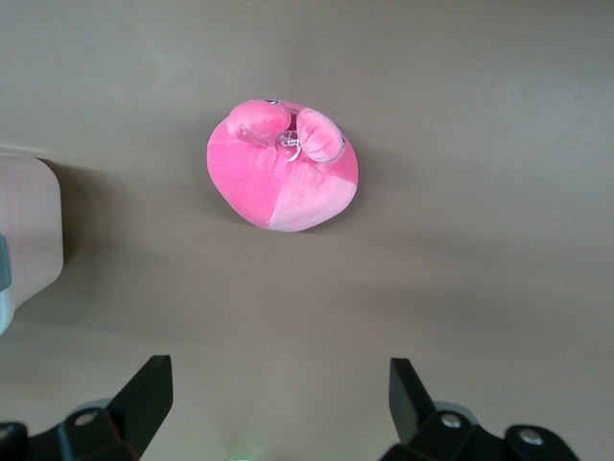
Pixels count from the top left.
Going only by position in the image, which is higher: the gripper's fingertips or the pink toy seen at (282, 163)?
the pink toy seen at (282, 163)
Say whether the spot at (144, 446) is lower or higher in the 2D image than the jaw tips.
lower
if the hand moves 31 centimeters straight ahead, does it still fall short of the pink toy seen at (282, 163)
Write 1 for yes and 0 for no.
0
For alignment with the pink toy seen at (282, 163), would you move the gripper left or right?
left
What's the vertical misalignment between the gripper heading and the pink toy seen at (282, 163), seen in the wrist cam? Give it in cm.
up 10.3
